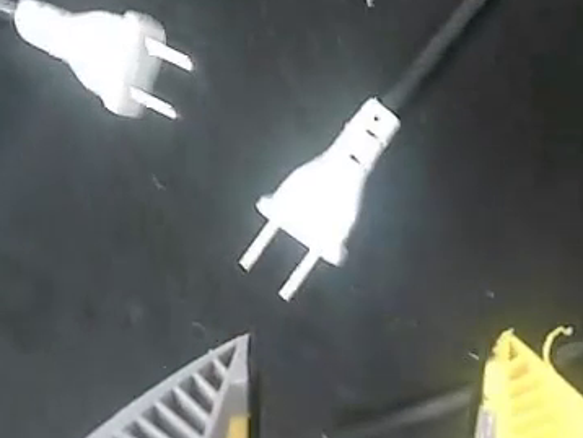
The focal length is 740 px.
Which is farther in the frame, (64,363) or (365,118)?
(64,363)

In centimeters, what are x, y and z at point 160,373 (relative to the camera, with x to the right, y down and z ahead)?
(-3.7, 4.4, 20.9)

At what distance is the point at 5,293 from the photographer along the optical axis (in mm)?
222

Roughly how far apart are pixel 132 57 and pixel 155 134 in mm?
22

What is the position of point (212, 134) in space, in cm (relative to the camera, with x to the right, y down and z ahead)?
(-2.1, -2.3, 20.4)

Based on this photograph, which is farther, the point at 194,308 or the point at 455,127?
the point at 194,308

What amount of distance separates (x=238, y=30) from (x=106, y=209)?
0.203 ft

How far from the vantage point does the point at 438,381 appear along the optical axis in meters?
0.19

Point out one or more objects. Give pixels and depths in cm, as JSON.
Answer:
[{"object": "white two-prong plug", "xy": [318, 199], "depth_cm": 18.9}]

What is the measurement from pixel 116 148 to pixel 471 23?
0.10 m

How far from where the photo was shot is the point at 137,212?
0.689ft

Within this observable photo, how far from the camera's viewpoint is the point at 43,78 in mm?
217

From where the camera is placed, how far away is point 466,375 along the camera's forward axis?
186mm

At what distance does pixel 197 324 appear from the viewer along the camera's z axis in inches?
8.11

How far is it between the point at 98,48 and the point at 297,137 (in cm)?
5.7

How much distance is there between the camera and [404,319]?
0.19m

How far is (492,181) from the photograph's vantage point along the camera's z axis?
0.602 feet

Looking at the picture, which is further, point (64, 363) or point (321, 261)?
point (64, 363)
